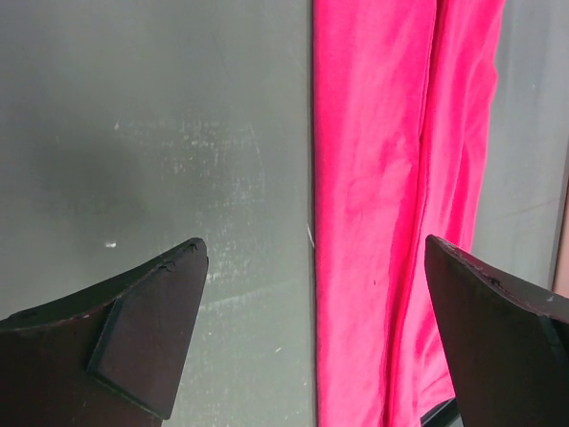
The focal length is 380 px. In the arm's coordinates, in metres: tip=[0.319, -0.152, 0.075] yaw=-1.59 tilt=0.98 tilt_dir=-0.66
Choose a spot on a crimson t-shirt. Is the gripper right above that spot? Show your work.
Crimson t-shirt: pixel (383, 159)
Going straight down, the gripper lands at: (236, 223)
Error right in the image ≈ 0.111 m
Error up in the image ≈ 0.030 m
Image right, in the arm's axes = (cos(yaw), sin(yaw)) = (cos(-1.59), sin(-1.59)) = (-0.019, -1.000)
Image up, in the arm's axes = (-sin(yaw), cos(yaw)) = (1.000, -0.019)
Move = error right * image right + error up * image up = 0.111 * (-0.019, -1.000) + 0.030 * (1.000, -0.019) = (0.028, -0.112) m
Goal = tip + move = (0.319, -0.152) + (0.028, -0.112) = (0.347, -0.264) m
Length of the move = sqrt(0.028^2 + (-0.112)^2) = 0.115 m
Lined up (within 0.02 m)? 0.115 >= 0.02, so no
